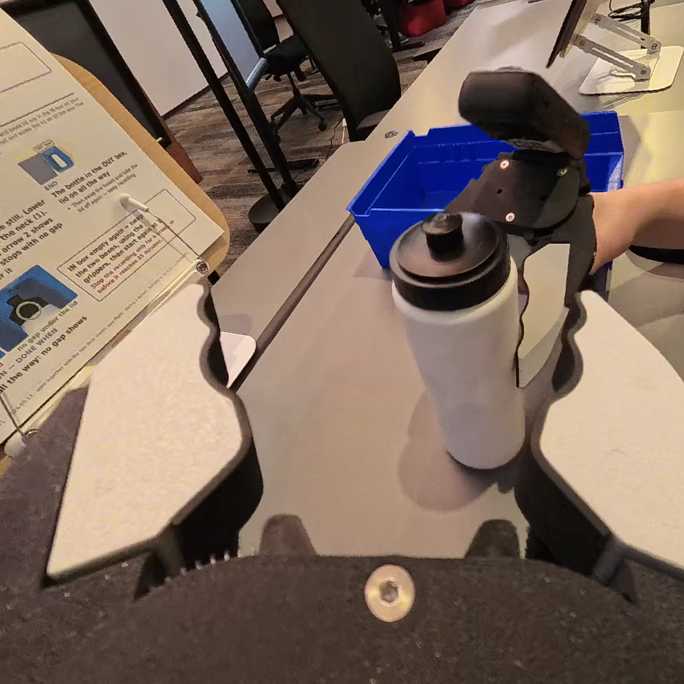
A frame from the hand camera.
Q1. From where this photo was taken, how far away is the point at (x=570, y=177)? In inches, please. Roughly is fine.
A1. 9 inches

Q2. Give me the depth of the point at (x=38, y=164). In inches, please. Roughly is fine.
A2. 14 inches

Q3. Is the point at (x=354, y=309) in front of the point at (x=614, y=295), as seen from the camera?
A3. nope

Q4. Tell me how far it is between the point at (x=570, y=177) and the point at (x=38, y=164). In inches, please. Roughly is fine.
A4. 16 inches

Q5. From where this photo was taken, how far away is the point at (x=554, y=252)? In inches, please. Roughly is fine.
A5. 9 inches

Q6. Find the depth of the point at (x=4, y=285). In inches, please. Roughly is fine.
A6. 14 inches

